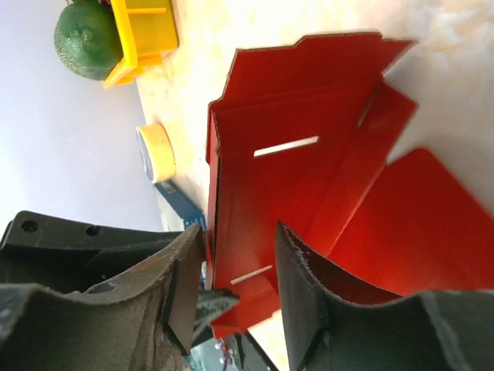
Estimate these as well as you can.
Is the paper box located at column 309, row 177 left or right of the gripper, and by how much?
33 millimetres right.
